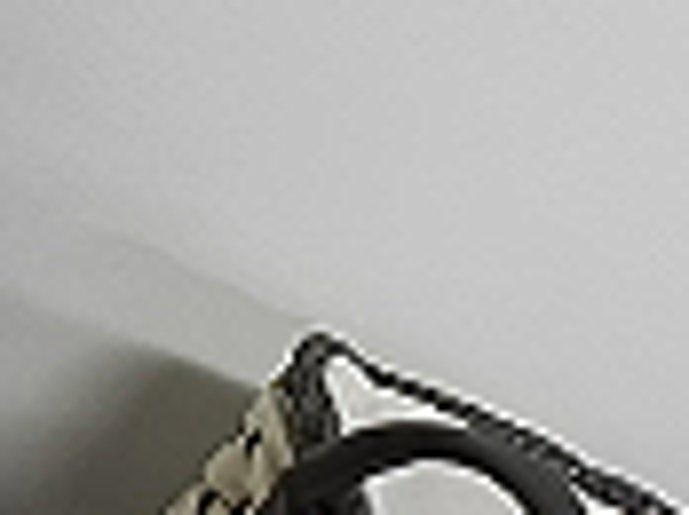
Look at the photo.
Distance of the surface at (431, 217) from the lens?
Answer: Approximately 37.1cm
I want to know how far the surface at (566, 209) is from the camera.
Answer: Approximately 38.7cm
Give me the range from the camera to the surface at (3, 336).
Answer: Approximately 33.2cm
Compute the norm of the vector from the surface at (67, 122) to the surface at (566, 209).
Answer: Approximately 24.8cm
